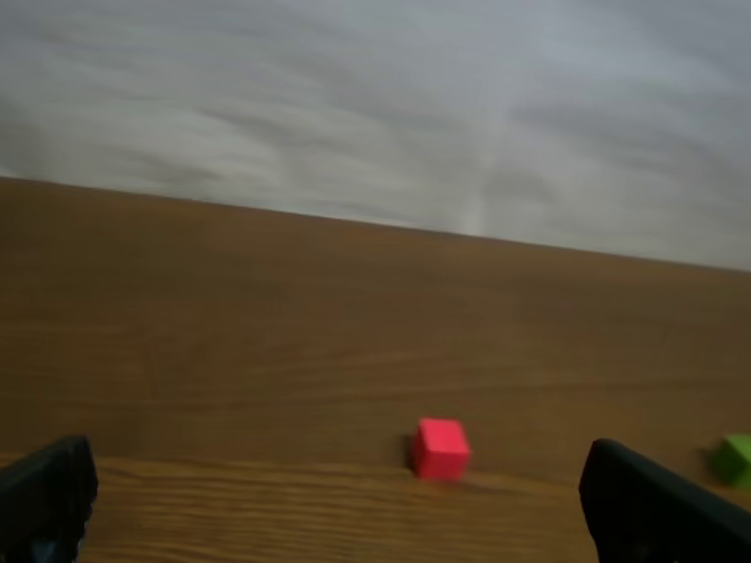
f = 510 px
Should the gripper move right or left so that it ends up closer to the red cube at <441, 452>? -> right
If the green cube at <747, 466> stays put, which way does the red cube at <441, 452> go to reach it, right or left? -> right
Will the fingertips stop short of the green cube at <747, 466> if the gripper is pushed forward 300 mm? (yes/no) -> No.
